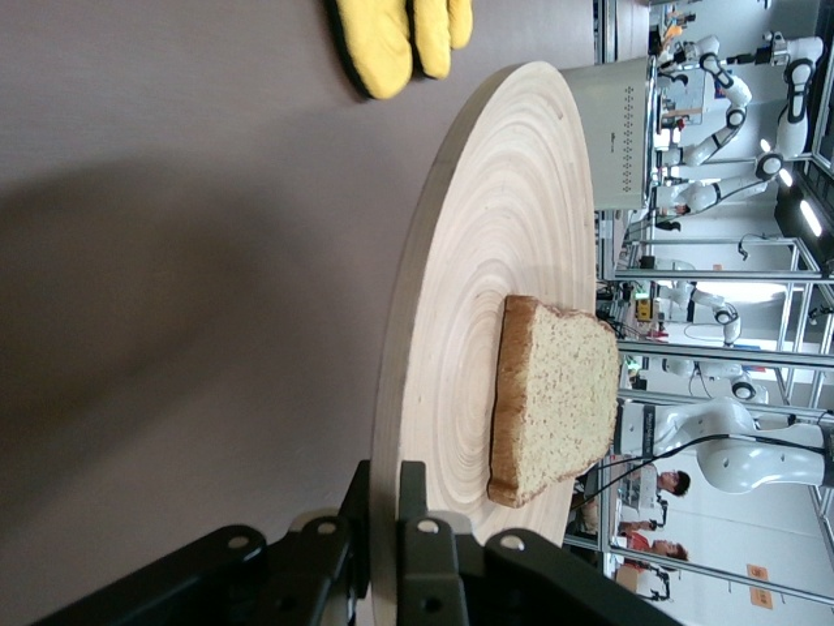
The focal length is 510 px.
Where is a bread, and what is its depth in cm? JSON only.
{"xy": [554, 398], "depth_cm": 30.5}
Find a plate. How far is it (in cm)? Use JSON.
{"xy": [469, 301], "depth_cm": 23.6}
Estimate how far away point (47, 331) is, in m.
0.192
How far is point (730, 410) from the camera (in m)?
1.027
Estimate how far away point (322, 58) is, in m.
0.331
